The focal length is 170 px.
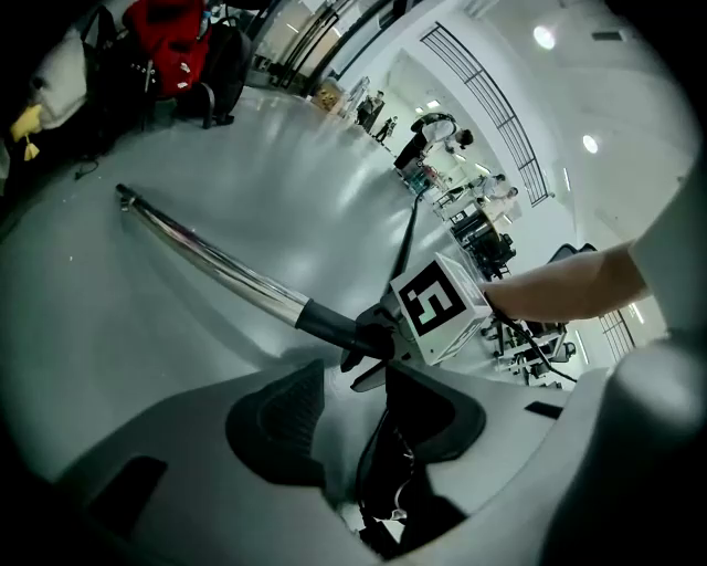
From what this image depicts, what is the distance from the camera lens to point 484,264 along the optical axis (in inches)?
165.21

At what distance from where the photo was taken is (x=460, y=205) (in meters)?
2.98

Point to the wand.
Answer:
[210, 261]
